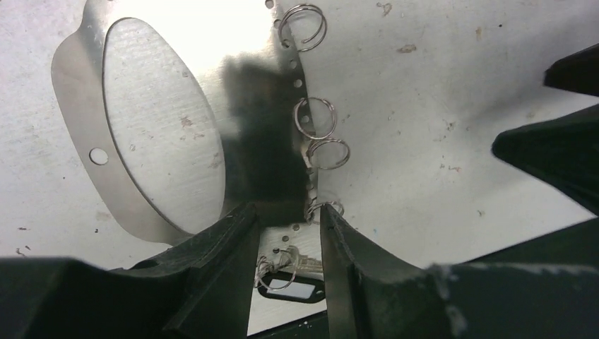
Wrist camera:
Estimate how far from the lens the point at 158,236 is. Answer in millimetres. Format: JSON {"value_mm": 175}
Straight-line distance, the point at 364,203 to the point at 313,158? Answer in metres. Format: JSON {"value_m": 0.045}
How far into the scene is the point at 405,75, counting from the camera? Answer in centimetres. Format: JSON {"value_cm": 16.7}
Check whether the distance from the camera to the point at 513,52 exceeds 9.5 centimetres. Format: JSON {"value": true}
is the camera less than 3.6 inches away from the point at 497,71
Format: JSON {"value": false}
